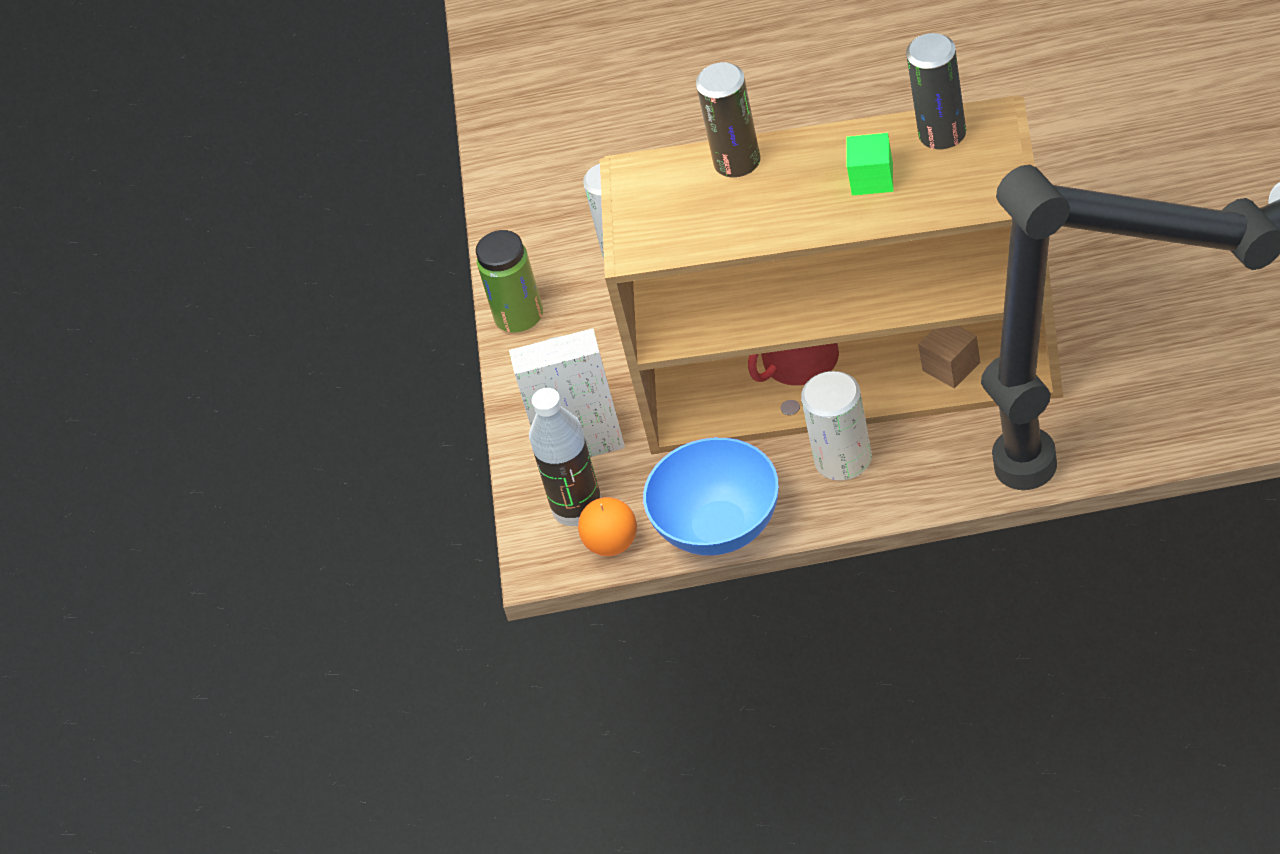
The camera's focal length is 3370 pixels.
line length pixel (68, 85) to the bottle at (562, 458) ... 2.2 m
the bowl at (711, 495) to the can at (936, 91) straight line ... 0.5 m
nearer the camera, the bowl at (711, 495) or pixel (42, 603) ... the bowl at (711, 495)
which farther pixel (68, 85) vs pixel (997, 369) ... pixel (68, 85)
